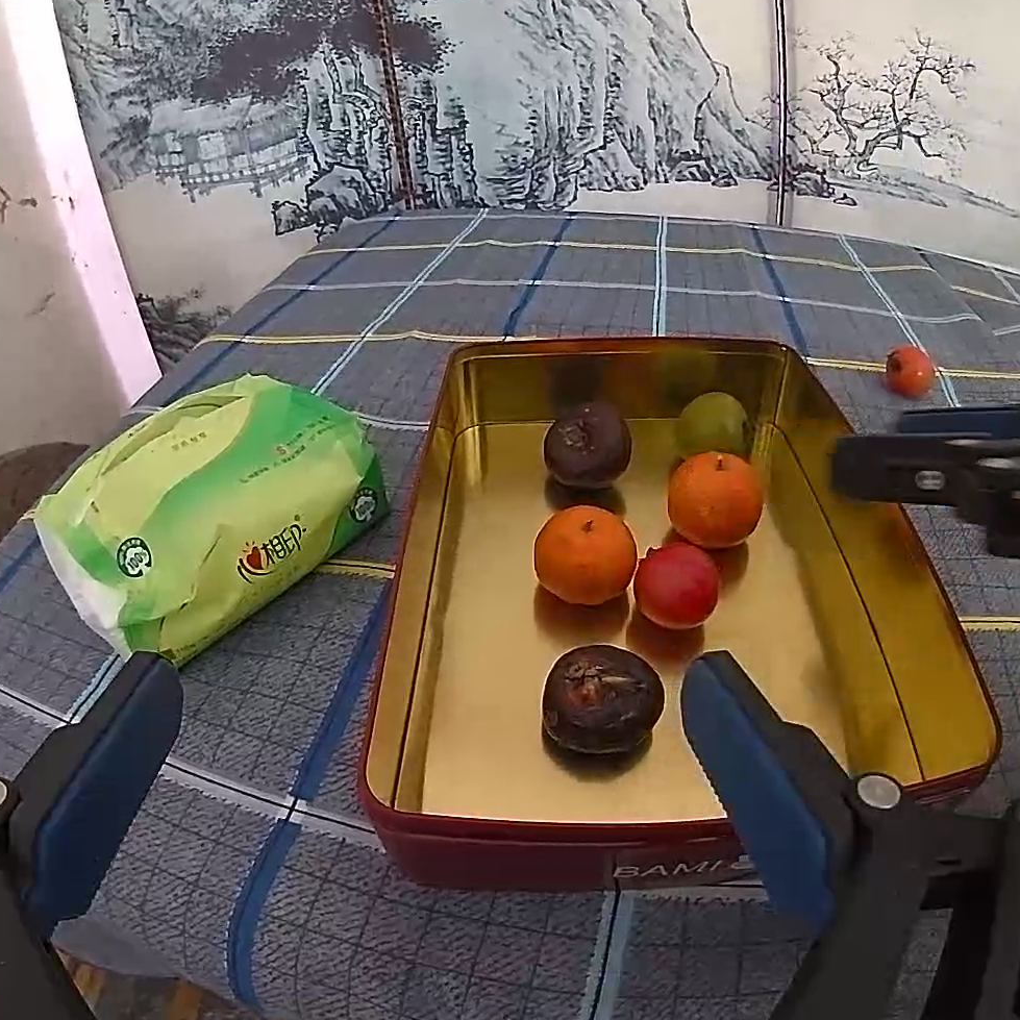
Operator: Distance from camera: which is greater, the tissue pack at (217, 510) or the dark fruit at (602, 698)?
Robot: the tissue pack
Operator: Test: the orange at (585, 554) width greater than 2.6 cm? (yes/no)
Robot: yes
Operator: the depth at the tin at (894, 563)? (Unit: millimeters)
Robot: 184 mm
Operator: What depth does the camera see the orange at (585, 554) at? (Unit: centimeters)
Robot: 22 cm
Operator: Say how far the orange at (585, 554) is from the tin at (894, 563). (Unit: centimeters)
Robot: 12 cm
